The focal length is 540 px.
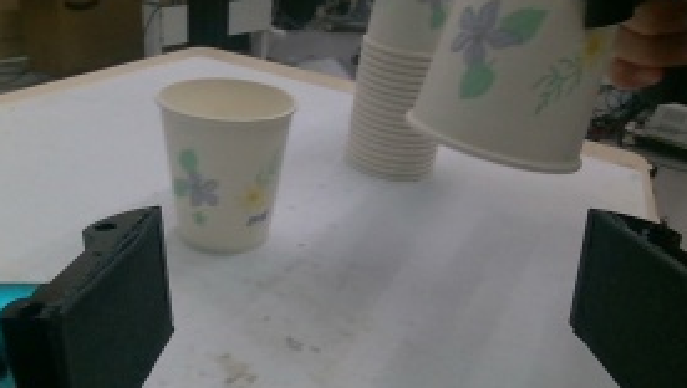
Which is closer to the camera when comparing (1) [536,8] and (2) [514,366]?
(1) [536,8]

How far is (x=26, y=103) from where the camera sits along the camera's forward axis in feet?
1.496

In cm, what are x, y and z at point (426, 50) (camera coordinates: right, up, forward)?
(5.6, 9.6, 37.6)

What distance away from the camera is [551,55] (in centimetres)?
18.7

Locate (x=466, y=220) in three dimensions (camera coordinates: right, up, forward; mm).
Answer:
(85, -19, 377)

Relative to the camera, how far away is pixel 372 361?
0.784 ft

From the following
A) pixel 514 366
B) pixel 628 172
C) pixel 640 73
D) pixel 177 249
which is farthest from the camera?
pixel 628 172

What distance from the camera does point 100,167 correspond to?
0.369 metres

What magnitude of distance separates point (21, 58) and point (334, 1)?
206.3 cm

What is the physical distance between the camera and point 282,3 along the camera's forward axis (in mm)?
3593

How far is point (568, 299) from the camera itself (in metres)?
0.306

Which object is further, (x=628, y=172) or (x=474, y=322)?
(x=628, y=172)

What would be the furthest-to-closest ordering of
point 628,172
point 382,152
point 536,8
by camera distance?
1. point 628,172
2. point 382,152
3. point 536,8

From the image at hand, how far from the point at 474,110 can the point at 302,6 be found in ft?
11.952

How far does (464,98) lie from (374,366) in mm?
121

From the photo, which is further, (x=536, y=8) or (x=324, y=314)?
(x=324, y=314)

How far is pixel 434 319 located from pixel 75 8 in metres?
2.500

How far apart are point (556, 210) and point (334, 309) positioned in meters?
0.223

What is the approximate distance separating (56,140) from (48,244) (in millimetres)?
147

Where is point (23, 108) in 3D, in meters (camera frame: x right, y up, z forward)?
(-0.267, 0.071, 0.445)

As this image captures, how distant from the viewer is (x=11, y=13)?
245.9 cm

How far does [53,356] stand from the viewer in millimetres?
60

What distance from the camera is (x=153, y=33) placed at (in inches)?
87.10
